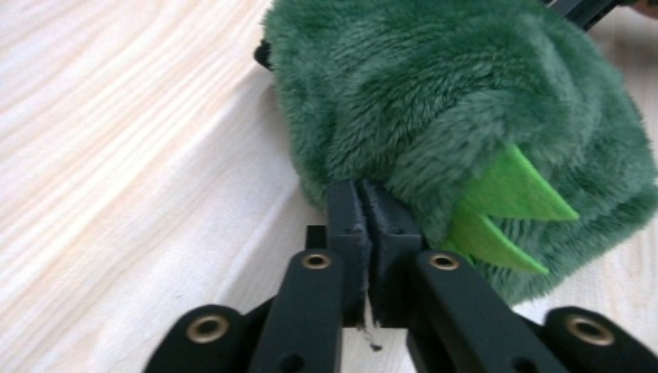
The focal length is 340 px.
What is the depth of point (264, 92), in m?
0.184
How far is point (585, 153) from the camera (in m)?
0.109
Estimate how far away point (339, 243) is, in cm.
7.7
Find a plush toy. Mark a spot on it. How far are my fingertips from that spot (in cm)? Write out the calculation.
Where the fingertips would meet: at (357, 209), depth ~ 11.4 cm
Plush toy: at (433, 86), depth ~ 9.7 cm
Forward = object depth - fingertip depth = 9.7 - 11.4 = -1.7 cm
Right of the fingertips ~ 2.1 cm
Down from the fingertips ~ -3.6 cm
Total distance = sqrt(forward**2 + right**2 + down**2) = sqrt((-1.7)**2 + 2.1**2 + (-3.6)**2) = 4.5 cm
